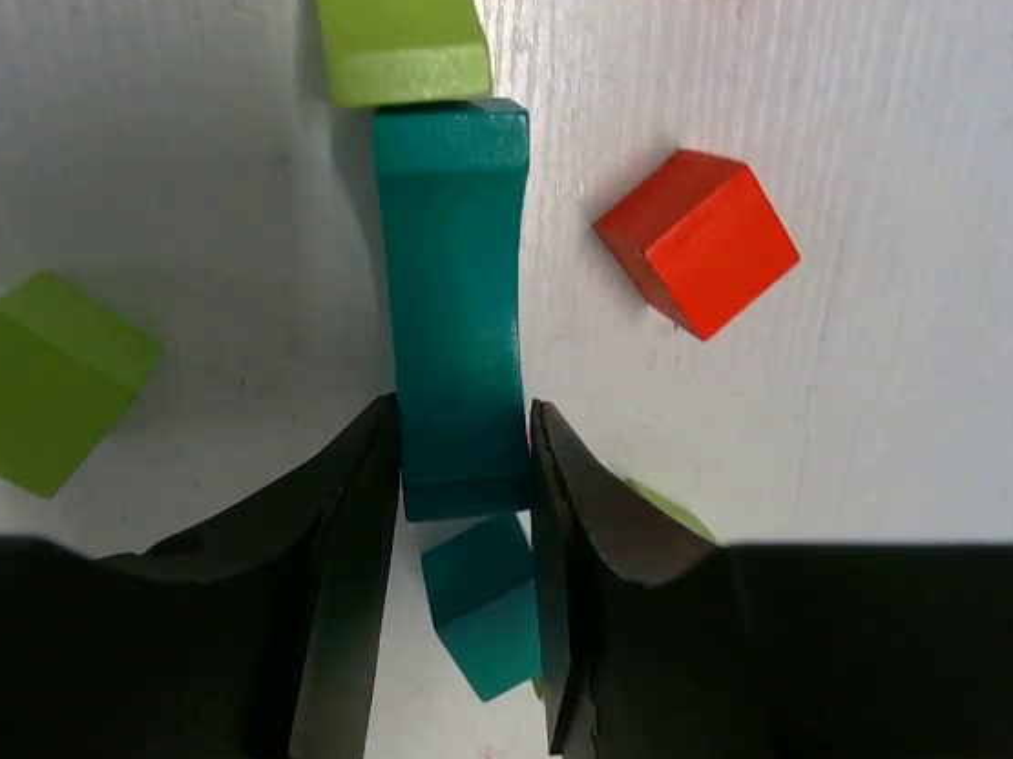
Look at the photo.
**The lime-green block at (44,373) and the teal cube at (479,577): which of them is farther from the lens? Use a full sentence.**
Of the two, the lime-green block at (44,373) and the teal cube at (479,577), the farther is the teal cube.

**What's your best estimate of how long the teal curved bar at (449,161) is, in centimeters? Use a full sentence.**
The object referred to as the teal curved bar at (449,161) is roughly 7 cm long.

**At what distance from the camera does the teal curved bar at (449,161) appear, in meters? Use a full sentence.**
In camera coordinates, the teal curved bar at (449,161) has a depth of 0.11 m.

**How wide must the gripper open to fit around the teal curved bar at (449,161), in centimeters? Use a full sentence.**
The true width of the teal curved bar at (449,161) is 2 cm.

